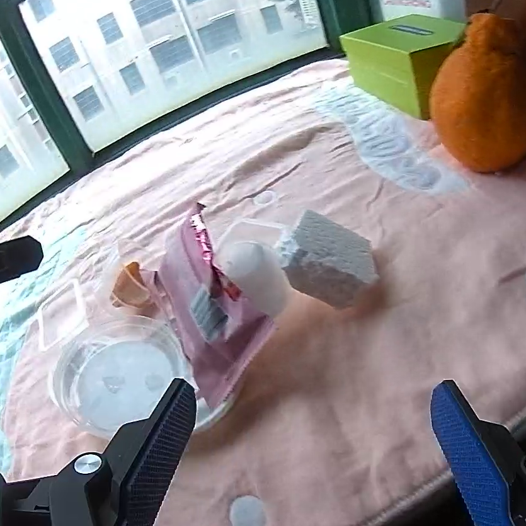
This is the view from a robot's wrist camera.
Width of the white foam chunk at (325, 259) greater than 15 centimeters? Answer: no
